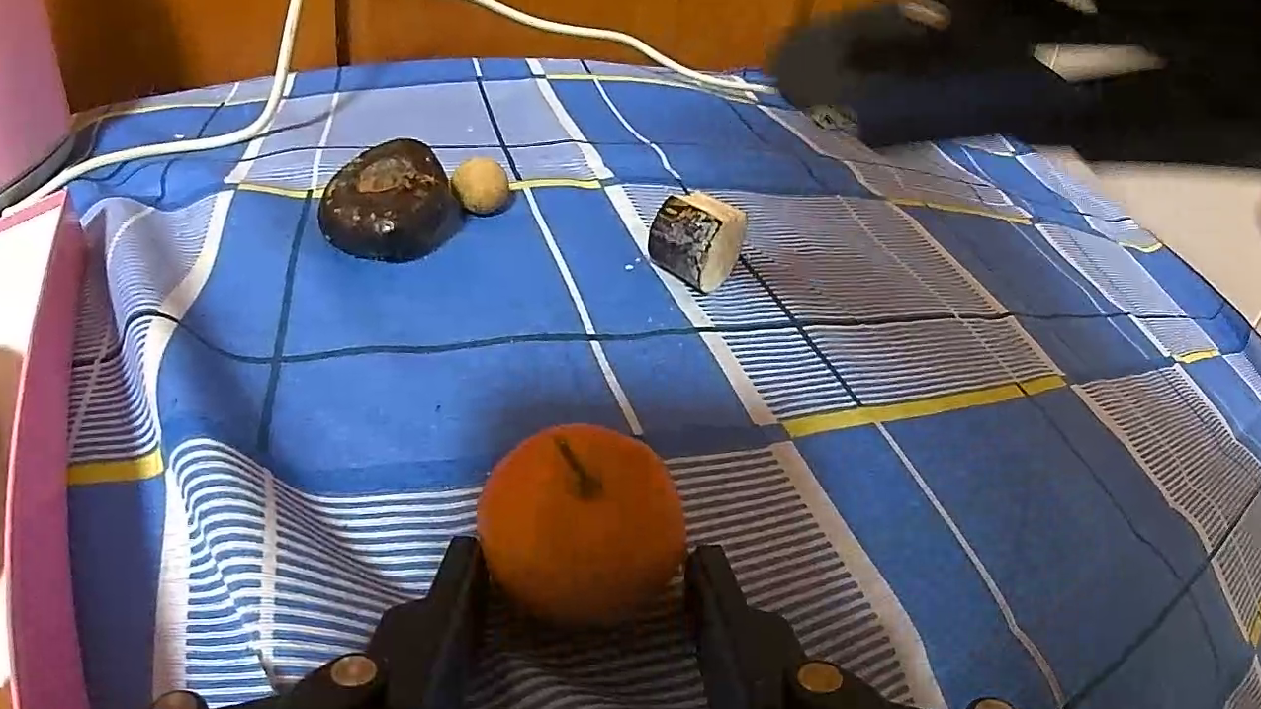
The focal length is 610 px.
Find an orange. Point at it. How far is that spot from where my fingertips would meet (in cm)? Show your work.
Where the fingertips would meet: pixel (582, 556), depth ≈ 13.1 cm
Orange: pixel (580, 514), depth ≈ 10.0 cm
Forward = object depth - fingertip depth = 10.0 - 13.1 = -3.1 cm
Right of the fingertips ≈ 0.0 cm
Down from the fingertips ≈ -1.5 cm
Straight-line distance = √(forward² + right² + down²) = √((-3.1)² + 0.0² + (-1.5)²) = 3.4 cm
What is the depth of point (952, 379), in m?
0.20
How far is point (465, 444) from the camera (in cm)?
14.5
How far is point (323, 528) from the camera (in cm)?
11.9
